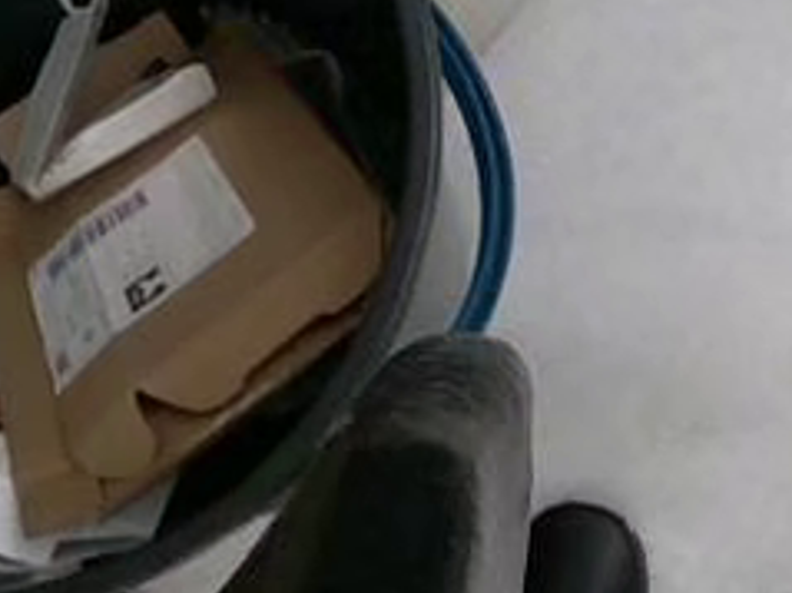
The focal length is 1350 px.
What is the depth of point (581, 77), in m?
0.68
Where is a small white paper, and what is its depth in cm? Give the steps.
Position in the image: (177, 216)
Edge pixels: (40, 331), (226, 177)
Size in pixels = √((226 - 40)² + (331 - 177)²) = 241 px
True size ≈ 9.1 cm
Depth = focal length · true size / size in pixels = 1350 · 9.1 / 241 = 51.0 cm
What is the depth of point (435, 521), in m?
0.07
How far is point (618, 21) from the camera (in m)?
0.68
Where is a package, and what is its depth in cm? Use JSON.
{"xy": [177, 283], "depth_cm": 47.1}
